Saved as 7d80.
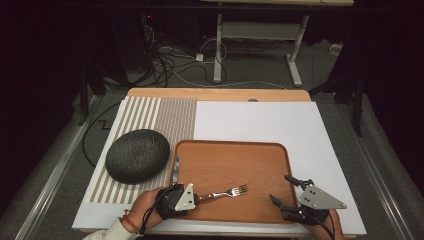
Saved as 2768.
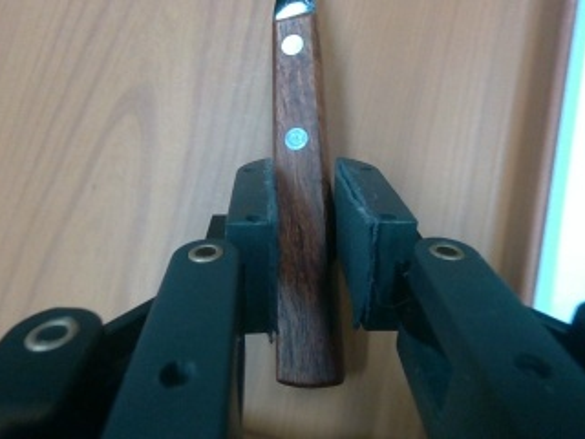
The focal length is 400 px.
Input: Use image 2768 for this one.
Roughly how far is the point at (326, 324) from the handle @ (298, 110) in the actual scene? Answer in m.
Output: My estimate is 0.054 meters.
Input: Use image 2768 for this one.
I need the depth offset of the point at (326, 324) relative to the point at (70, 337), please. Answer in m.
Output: Approximately 0.035 meters.
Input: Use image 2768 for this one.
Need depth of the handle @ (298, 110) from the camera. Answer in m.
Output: Its depth is about 0.103 meters.
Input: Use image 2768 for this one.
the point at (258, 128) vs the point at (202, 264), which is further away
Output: It's the point at (258, 128).
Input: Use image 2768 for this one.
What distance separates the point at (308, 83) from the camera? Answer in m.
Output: 0.103 meters.
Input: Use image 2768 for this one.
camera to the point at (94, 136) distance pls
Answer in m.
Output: Its depth is about 0.135 meters.
